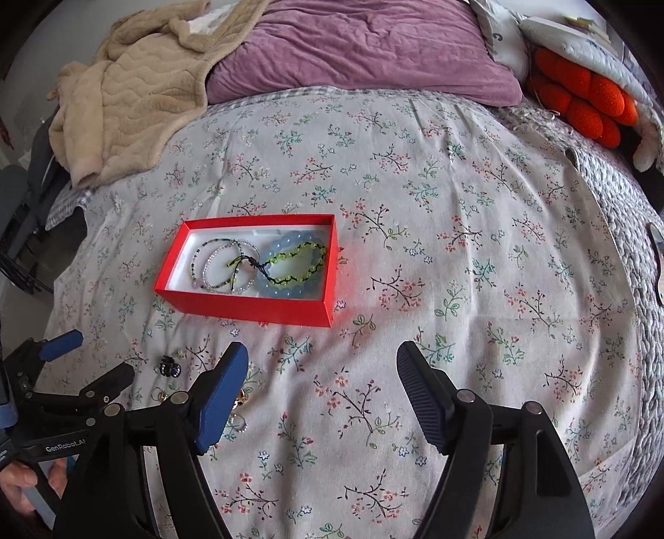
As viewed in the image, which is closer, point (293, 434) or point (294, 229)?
point (293, 434)

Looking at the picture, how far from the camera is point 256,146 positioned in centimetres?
36.6

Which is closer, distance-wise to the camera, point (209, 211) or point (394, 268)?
point (394, 268)

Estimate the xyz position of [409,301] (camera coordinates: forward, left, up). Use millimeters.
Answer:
(234, -80, -20)

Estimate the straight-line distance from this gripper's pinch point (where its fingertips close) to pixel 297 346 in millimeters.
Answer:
109

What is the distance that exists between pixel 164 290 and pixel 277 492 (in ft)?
0.720

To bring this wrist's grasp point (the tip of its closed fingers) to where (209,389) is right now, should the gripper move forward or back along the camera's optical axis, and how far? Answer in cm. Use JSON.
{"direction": "back", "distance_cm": 5.2}

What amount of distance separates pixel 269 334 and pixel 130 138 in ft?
2.280

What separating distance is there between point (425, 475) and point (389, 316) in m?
0.150

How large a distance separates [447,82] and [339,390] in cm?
63.6

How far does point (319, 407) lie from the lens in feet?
0.657

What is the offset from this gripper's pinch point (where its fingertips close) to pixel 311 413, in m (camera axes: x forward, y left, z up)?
(0.070, 0.013, -0.078)

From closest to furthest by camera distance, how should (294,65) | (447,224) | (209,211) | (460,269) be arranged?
(460,269) → (447,224) → (209,211) → (294,65)

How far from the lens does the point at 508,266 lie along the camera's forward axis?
23.4 centimetres

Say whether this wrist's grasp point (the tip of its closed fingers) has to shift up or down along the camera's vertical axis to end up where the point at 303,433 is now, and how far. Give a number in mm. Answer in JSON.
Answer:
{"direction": "down", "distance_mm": 95}

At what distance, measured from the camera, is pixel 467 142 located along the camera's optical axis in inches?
12.00

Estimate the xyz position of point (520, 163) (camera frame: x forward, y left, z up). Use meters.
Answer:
(0.277, -0.301, 0.180)

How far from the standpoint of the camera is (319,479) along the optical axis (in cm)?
16.4

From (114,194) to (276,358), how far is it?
58.2 cm

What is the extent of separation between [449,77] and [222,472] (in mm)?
775

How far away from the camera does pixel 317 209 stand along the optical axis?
307mm

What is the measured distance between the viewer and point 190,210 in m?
0.341

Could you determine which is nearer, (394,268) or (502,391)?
(502,391)

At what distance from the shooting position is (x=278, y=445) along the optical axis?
19.1cm

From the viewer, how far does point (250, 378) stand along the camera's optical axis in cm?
22.3

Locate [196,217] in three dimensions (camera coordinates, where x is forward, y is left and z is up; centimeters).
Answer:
(33.2, 18.8, 9.1)

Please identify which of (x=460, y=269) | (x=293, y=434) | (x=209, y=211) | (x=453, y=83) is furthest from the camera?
(x=453, y=83)
